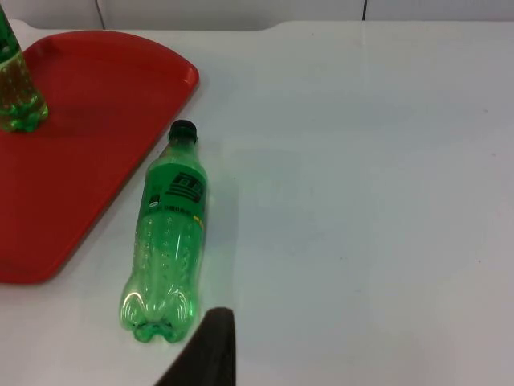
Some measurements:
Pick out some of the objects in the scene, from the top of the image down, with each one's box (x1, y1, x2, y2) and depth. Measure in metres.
- red tray: [0, 31, 199, 283]; 0.633 m
- green plastic bottle: [120, 121, 207, 343]; 0.399 m

